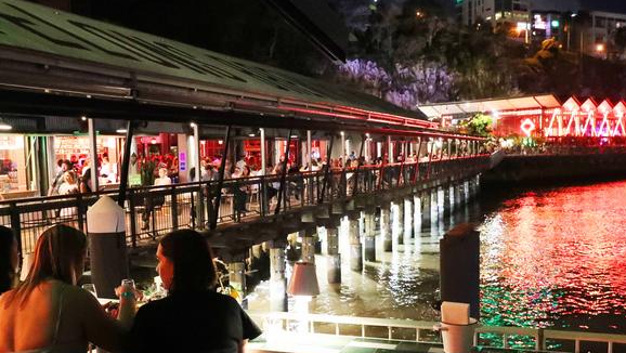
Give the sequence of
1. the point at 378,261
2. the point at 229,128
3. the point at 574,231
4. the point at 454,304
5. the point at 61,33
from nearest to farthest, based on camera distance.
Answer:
1. the point at 454,304
2. the point at 229,128
3. the point at 61,33
4. the point at 378,261
5. the point at 574,231

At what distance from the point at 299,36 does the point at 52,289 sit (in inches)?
1902

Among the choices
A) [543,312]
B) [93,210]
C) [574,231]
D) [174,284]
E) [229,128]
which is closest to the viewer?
[174,284]

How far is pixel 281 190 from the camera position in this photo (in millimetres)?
16818

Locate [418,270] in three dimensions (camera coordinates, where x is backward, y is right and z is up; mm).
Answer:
(-23009, 3884, -3446)

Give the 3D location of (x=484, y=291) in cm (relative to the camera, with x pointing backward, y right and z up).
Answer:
(-1987, 546, -367)

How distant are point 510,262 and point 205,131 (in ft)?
42.3

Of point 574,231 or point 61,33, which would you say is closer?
point 61,33

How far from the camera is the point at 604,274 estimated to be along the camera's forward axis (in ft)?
73.0

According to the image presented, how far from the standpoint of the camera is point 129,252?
35.5 feet

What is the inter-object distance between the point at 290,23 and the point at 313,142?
823cm

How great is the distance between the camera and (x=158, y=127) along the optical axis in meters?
19.1

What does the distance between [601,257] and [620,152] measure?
188 ft

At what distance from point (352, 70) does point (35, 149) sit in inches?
2016

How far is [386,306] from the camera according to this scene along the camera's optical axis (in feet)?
58.7

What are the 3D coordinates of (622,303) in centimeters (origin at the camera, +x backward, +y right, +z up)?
(-1814, 899, -370)

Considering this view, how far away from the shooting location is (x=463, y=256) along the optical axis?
787 cm

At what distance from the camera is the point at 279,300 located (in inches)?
597

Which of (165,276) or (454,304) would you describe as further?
(454,304)

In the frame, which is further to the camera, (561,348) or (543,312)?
(543,312)

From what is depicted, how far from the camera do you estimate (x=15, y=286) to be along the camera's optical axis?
313cm

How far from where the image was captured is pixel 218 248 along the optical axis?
13.7 m

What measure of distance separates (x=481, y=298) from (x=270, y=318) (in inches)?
568
